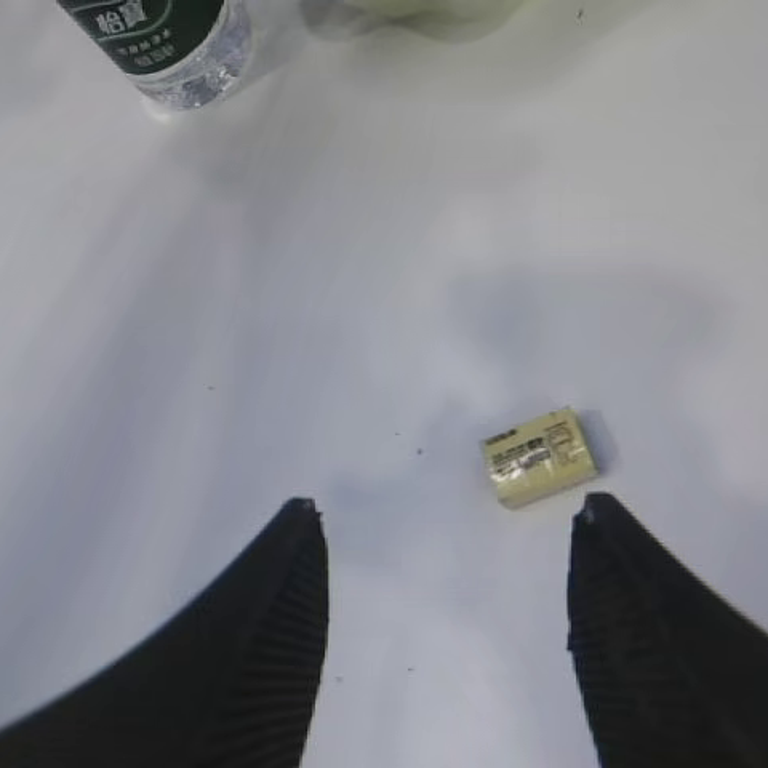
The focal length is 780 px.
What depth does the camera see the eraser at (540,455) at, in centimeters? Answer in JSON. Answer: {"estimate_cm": 24.6}
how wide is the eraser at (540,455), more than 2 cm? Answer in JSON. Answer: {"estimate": true}
